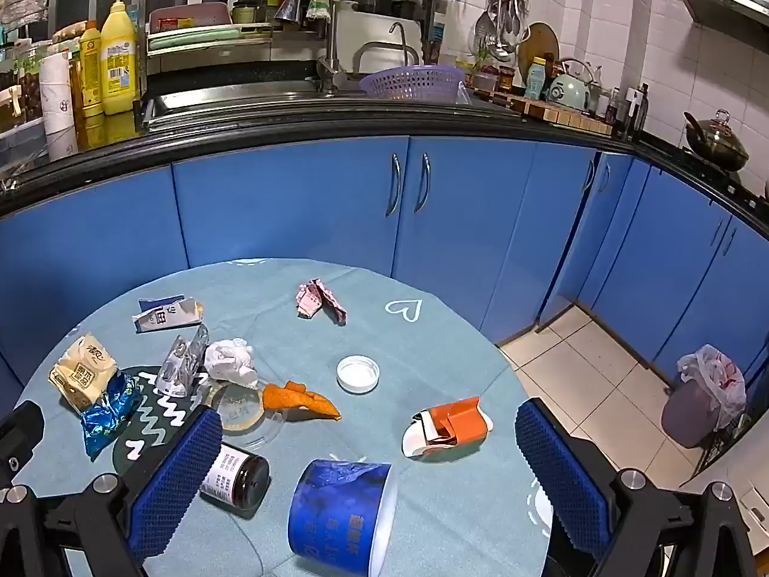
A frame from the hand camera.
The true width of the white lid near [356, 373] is 4 cm.
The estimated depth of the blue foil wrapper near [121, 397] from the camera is 27 cm.
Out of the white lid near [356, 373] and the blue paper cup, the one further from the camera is the white lid.
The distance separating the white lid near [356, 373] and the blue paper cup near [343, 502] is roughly 17 cm.
